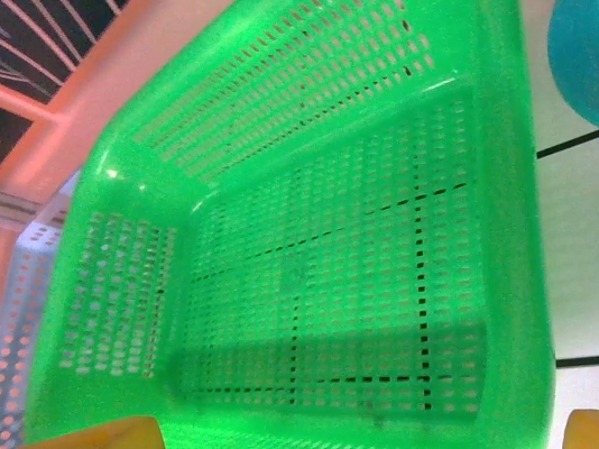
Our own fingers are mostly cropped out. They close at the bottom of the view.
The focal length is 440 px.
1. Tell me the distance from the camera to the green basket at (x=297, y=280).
300 mm
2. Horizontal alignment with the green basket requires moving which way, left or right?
left
